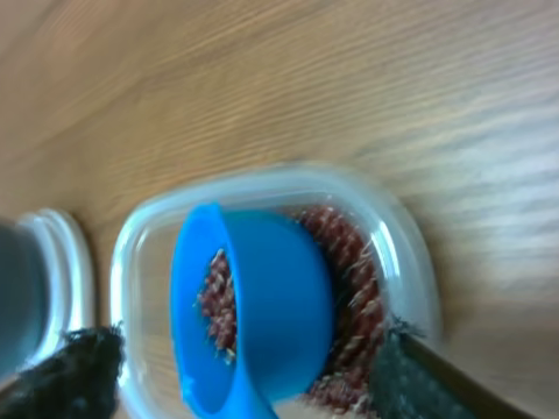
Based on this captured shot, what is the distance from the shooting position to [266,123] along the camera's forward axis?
0.779 ft

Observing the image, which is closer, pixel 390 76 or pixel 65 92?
pixel 390 76

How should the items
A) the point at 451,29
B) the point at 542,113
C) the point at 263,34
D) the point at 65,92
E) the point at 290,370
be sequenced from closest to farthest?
the point at 290,370 → the point at 542,113 → the point at 451,29 → the point at 263,34 → the point at 65,92

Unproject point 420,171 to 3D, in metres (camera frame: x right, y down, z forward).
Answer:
(0.067, -0.018, 0.183)

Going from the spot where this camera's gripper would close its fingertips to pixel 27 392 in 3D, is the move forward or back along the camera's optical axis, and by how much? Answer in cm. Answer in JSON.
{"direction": "back", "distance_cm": 3.8}

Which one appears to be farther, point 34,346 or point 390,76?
point 34,346

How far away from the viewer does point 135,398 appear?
187 millimetres

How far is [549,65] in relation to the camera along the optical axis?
156mm

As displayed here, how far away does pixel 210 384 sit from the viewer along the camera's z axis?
0.563 ft

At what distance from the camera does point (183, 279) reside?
19.0 cm

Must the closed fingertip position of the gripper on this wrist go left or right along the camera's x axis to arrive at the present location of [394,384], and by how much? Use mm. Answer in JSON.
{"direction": "right", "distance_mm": 33}

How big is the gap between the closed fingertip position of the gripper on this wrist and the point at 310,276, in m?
0.050

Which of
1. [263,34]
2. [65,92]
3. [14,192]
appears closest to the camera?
[263,34]

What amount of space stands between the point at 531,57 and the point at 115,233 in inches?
12.33

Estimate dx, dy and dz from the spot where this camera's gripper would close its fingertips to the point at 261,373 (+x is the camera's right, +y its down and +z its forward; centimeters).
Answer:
(0.1, 2.0, 3.0)

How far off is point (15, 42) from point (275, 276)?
1.889ft

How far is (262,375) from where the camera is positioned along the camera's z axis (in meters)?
0.125

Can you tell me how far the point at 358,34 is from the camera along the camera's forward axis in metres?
0.204

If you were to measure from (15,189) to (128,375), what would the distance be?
1.321ft

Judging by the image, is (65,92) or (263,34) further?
(65,92)

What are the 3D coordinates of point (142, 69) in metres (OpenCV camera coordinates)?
(-0.118, -0.121, 0.316)

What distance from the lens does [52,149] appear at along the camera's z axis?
0.411 meters

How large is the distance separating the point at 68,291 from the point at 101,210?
0.258 feet

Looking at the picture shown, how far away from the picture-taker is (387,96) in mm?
194

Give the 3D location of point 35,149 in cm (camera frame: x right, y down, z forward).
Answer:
(-29.8, -7.3, 43.9)

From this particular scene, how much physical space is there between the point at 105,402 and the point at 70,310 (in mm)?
290

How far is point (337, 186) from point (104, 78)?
1.040 ft
